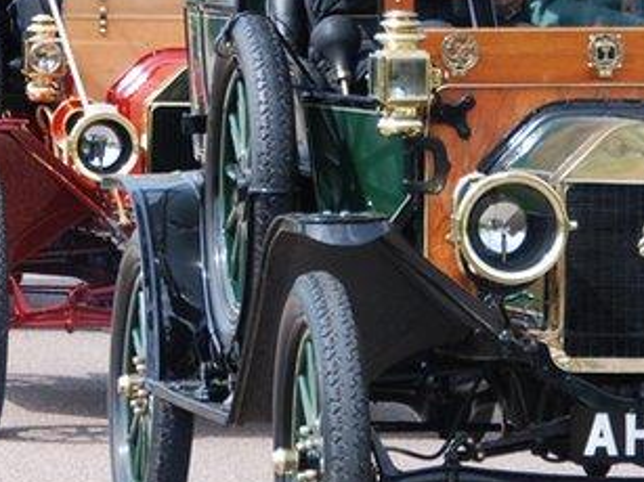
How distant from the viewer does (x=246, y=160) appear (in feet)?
27.2

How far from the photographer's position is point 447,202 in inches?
312

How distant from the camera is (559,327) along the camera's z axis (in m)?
7.44

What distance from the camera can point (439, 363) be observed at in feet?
25.4

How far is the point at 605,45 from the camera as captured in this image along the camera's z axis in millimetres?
7987

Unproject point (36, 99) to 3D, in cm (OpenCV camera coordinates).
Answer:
(-96, -47, 1158)

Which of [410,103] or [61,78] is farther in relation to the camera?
[61,78]

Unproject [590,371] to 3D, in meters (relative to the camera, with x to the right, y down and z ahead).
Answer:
(0.58, 0.28, 7.45)

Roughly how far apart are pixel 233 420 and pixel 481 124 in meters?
0.90

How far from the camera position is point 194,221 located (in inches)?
353

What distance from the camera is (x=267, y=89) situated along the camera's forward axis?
26.6 ft

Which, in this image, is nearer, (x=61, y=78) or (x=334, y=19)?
(x=334, y=19)

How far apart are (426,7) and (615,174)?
2.92 feet

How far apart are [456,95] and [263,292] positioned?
2.15 feet

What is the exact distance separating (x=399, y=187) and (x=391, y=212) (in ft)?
0.23

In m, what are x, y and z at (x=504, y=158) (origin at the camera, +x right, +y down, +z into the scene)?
(0.41, -0.19, 7.86)

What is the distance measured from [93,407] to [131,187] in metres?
2.73

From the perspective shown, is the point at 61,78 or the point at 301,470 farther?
the point at 61,78

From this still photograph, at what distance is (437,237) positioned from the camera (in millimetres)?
7953

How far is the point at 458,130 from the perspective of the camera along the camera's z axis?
7941 millimetres

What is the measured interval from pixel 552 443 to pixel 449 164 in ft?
2.49
